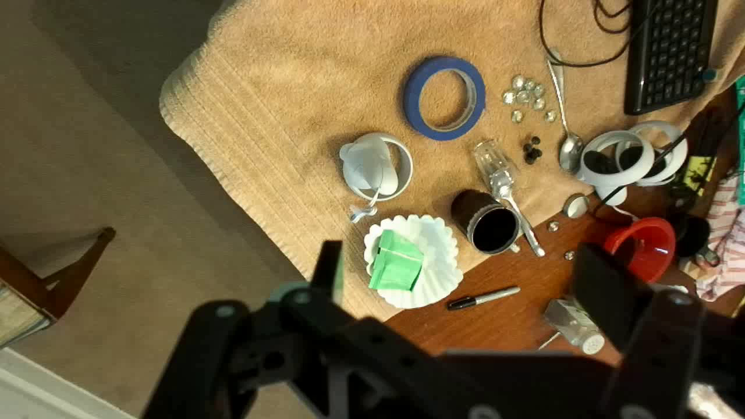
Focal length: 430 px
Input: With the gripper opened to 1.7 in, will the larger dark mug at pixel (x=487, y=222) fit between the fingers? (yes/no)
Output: no
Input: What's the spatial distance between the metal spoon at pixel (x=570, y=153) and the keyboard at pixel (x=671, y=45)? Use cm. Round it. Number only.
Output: 20
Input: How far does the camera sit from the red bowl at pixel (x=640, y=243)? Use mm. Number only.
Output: 766
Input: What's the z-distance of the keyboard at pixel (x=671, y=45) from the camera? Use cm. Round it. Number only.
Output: 61
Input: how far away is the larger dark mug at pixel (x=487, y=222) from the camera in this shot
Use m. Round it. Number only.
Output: 0.61
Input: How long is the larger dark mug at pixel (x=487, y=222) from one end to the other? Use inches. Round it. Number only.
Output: 4
